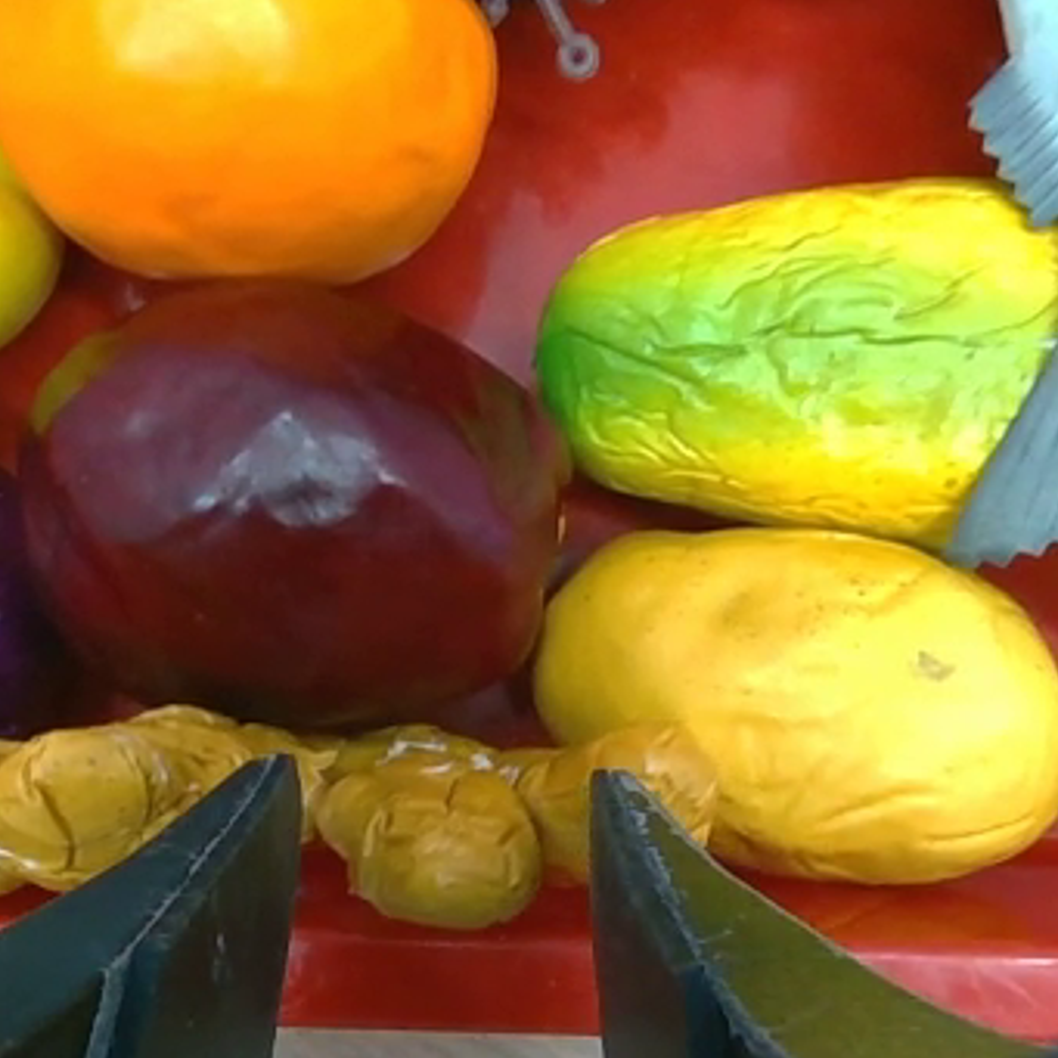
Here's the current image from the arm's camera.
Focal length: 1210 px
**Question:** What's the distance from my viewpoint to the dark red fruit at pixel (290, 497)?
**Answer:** Close to 15.0 cm.

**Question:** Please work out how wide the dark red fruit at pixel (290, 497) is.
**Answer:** 7.4 cm

